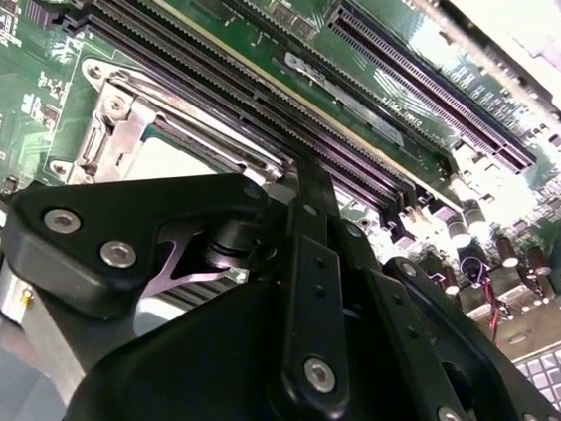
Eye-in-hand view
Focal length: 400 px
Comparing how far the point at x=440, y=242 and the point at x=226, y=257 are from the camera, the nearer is the point at x=226, y=257.
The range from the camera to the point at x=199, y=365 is 65 millimeters.
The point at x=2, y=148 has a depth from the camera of 174 millimeters.
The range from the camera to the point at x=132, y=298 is 74 millimeters.
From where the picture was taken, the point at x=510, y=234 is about 175 millimeters away.
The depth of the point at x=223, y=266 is 113 millimeters.
